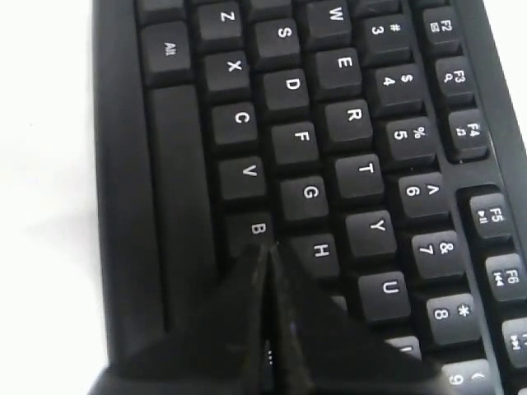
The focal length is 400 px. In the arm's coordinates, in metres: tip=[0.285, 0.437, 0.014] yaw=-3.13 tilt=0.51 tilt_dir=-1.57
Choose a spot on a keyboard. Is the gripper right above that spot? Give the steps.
Keyboard: pixel (346, 123)
Spot straight below the gripper: (267, 292)
Error right in the image: about 0.026 m
Error up in the image: about 0.055 m
Image right, in the arm's axes = (cos(yaw), sin(yaw)) = (cos(-3.13), sin(-3.13)) = (-1.000, -0.012)
Image up, in the arm's axes = (-sin(yaw), cos(yaw)) = (0.012, -1.000)
Move = error right * image right + error up * image up = 0.026 * (-1.000, -0.012) + 0.055 * (0.012, -1.000) = (-0.025, -0.055) m
Goal = tip + move = (0.285, 0.437) + (-0.025, -0.055) = (0.260, 0.382) m
Distance to move = sqrt((-0.025)^2 + (-0.055)^2) = 0.060 m
Lined up (within 0.02 m)? 0.060 >= 0.02, so no
